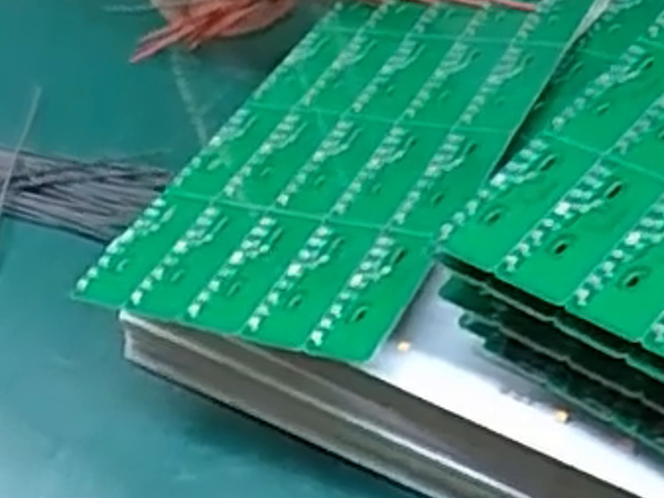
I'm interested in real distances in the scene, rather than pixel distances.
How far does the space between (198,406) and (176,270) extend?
45 millimetres

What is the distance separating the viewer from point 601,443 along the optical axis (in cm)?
27.7

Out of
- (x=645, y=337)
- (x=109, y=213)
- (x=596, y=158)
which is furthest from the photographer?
(x=109, y=213)

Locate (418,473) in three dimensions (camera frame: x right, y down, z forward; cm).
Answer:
(2.4, 6.1, 31.7)

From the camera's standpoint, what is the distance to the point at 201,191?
368 mm

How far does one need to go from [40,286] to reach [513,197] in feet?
0.630

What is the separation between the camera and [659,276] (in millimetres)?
260

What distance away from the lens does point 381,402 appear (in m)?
0.314

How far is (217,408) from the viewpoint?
360mm

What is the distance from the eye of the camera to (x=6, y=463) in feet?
1.186

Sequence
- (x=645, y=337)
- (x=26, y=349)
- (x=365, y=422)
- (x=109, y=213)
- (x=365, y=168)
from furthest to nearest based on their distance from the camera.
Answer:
(x=109, y=213) > (x=26, y=349) > (x=365, y=168) > (x=365, y=422) > (x=645, y=337)

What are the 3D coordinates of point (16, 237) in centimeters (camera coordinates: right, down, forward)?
(-11.3, -0.5, 43.4)

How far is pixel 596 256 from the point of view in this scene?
0.878 ft

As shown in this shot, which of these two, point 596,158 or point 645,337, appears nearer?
point 645,337

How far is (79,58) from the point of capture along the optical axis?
1.736ft

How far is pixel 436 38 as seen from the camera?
400 millimetres

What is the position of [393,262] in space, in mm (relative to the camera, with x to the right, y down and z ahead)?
(17, 4, 321)

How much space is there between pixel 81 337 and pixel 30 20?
8.93 inches

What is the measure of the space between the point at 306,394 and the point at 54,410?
86 millimetres

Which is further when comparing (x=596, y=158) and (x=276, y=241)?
(x=276, y=241)

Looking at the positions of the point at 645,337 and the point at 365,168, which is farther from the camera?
the point at 365,168

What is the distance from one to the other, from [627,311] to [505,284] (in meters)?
0.032

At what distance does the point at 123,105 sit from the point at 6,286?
0.350 feet
